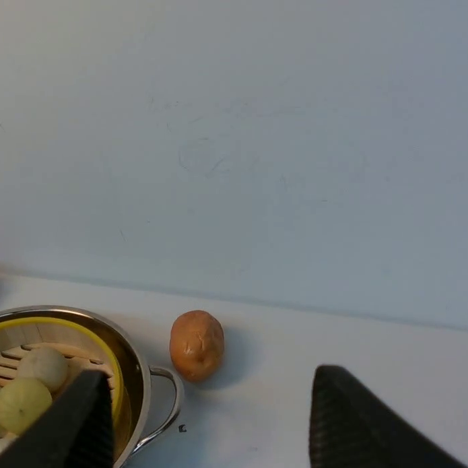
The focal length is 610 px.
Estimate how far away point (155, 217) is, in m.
0.77
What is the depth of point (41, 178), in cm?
77.0
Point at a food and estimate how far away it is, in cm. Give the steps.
Position in the image: (195, 330)
Edges: (197, 310), (197, 381)
Size in pixels = 381 - 310 = 71 px
True size ~ 8.2 cm
Depth = focal length * true size / size in pixels = 610 * 8.2 / 71 = 70.5 cm
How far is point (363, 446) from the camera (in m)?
0.09
